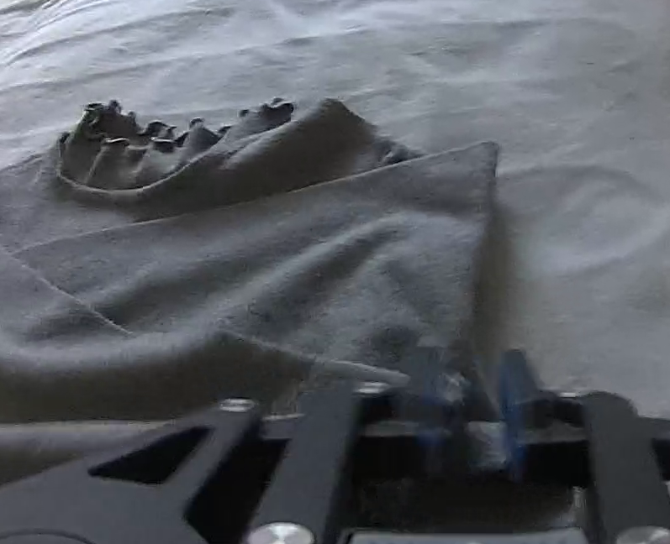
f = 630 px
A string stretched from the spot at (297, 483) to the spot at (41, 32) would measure 20.8 inches.
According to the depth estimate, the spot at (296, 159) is 10.3 inches from the camera.
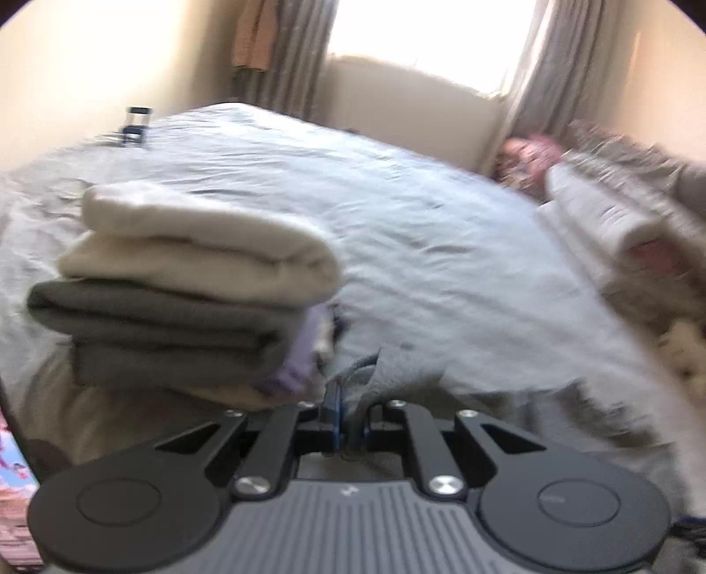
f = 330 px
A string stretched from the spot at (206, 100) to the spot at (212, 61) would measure 11.7 inches.
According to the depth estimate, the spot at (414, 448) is 2.9 inches from the camera.
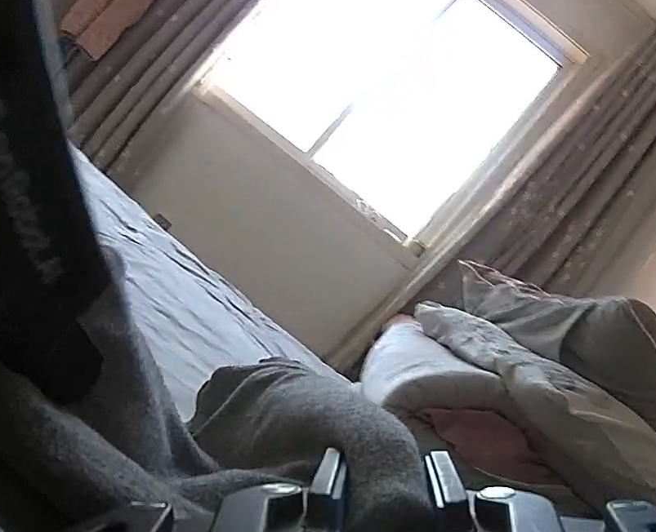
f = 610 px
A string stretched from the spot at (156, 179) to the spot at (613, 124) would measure 79.7 inches.
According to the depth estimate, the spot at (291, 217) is 100.6 inches from the camera.
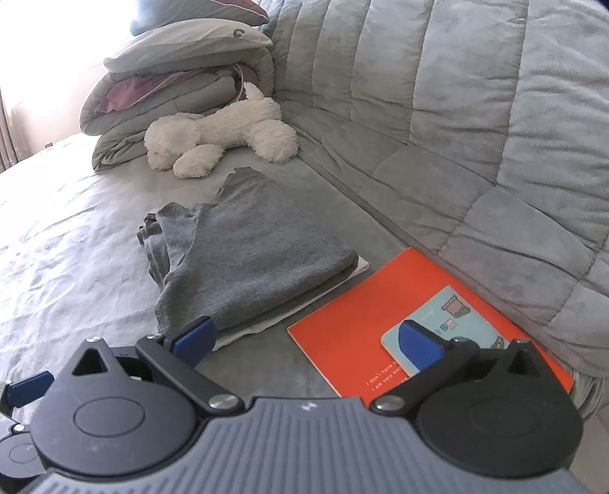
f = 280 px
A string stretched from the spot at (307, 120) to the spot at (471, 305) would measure 17.0 inches.
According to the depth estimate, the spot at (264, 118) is 18.5 inches from the camera.
